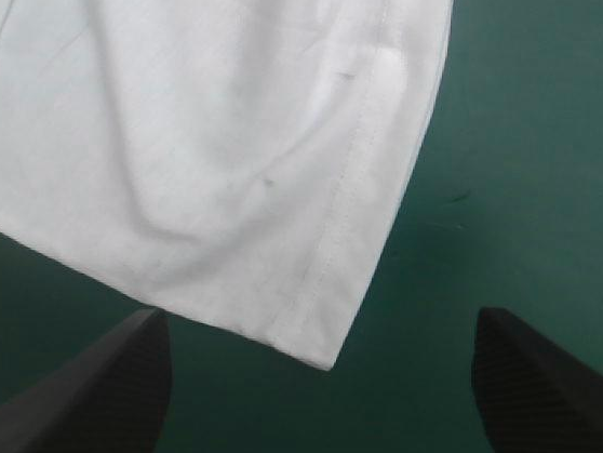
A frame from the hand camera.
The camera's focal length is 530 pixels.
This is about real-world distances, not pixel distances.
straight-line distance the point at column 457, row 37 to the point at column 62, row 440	6.7 inches.
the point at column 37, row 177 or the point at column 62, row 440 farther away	The point at column 37, row 177.
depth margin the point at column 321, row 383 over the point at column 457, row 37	1.2 inches.
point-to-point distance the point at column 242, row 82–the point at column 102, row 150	2.4 inches.
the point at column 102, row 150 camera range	8.3 inches.
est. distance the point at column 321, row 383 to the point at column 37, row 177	5.5 inches.
